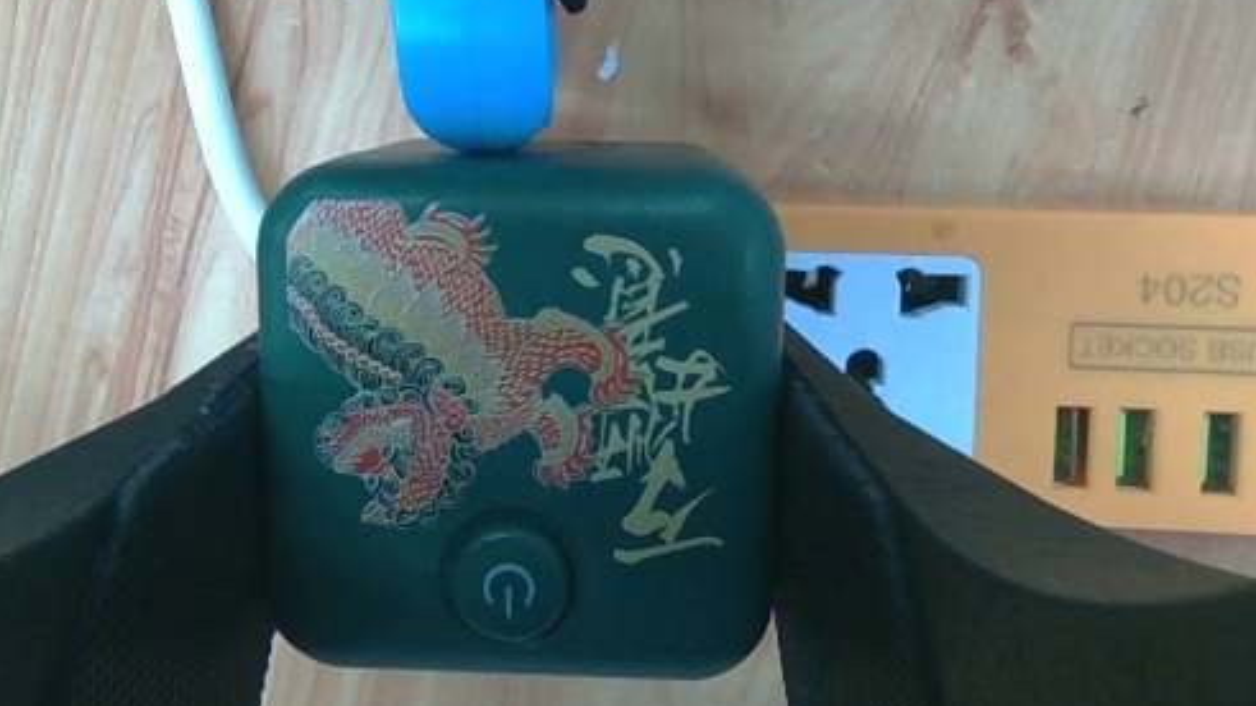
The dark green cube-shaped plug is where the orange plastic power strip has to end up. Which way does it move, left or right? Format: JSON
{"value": "left"}
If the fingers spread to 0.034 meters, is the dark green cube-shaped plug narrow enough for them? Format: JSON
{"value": false}
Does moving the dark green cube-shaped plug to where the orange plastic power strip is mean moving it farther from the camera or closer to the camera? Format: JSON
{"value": "farther"}
